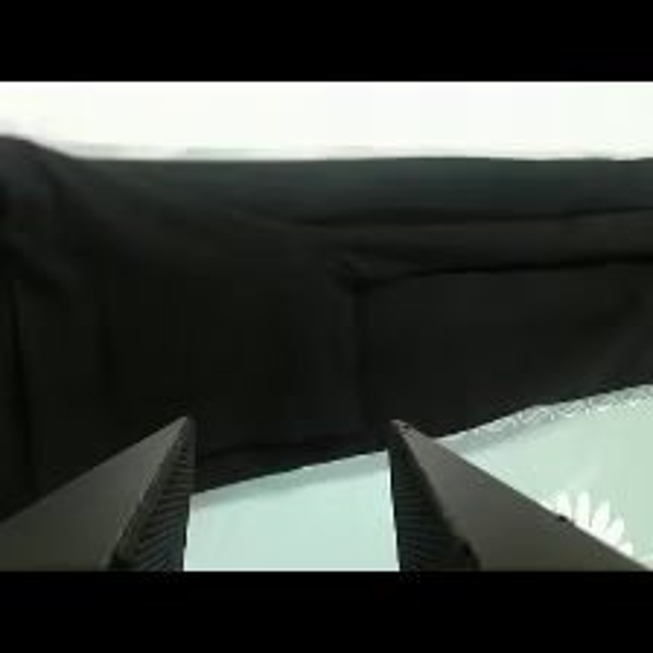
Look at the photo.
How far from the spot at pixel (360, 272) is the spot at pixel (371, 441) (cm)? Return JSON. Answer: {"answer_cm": 10.0}
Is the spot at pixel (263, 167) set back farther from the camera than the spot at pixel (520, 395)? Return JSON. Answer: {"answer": false}
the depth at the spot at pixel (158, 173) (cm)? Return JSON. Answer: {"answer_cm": 36.4}
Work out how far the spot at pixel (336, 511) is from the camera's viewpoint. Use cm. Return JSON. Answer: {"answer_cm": 38.9}
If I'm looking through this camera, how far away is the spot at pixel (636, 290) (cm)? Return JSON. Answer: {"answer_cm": 53.6}
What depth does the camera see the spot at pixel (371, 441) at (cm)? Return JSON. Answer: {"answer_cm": 40.5}
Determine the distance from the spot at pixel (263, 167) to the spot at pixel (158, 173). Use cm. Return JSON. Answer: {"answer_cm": 6.2}
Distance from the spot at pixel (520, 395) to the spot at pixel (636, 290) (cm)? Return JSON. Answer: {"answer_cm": 15.1}
